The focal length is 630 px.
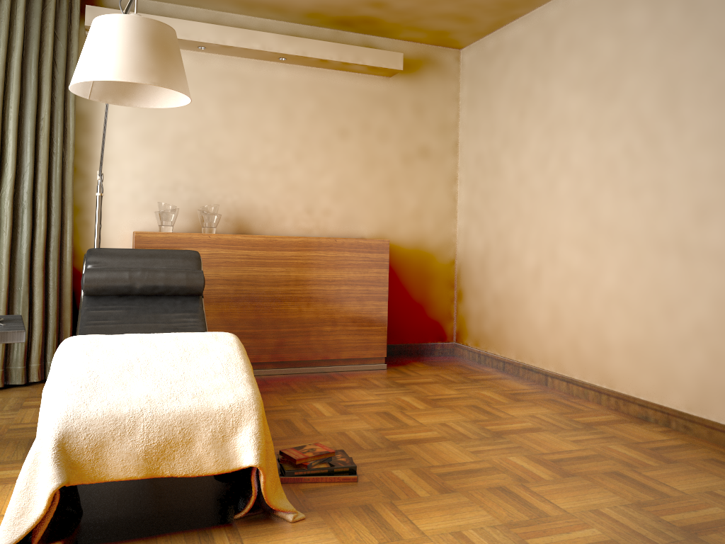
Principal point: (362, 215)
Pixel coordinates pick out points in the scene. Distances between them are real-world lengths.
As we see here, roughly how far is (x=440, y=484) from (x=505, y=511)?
279 mm

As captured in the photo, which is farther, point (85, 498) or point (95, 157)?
point (95, 157)

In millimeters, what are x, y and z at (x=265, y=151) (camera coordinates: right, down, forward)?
(-702, -465, 4508)

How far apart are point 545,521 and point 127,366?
1404 millimetres

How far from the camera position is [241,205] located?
4433 mm

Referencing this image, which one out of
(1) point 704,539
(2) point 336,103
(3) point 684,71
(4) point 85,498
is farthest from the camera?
(2) point 336,103

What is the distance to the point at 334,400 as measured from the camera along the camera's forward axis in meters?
3.42

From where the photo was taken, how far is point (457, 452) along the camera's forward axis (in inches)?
103

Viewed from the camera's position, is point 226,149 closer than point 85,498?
No

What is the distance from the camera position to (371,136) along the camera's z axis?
4.81 meters

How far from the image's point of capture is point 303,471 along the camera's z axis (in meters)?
2.24

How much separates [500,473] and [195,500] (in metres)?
1.12

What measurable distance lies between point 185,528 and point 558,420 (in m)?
1.99

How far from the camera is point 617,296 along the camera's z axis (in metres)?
3.42

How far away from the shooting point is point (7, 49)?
3499 millimetres

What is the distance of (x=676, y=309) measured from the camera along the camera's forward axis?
10.0 ft

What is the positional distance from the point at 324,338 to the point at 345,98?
5.93 feet

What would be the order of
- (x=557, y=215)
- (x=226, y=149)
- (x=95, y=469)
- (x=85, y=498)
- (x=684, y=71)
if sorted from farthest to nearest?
(x=226, y=149), (x=557, y=215), (x=684, y=71), (x=85, y=498), (x=95, y=469)

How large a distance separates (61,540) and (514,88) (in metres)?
3.75

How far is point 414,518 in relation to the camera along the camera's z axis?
6.44ft

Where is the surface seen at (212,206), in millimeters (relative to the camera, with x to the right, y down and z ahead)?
(-965, -59, 4031)

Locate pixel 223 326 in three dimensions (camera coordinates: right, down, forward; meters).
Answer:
(-0.87, 0.69, 3.92)

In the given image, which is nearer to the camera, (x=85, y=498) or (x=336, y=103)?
(x=85, y=498)
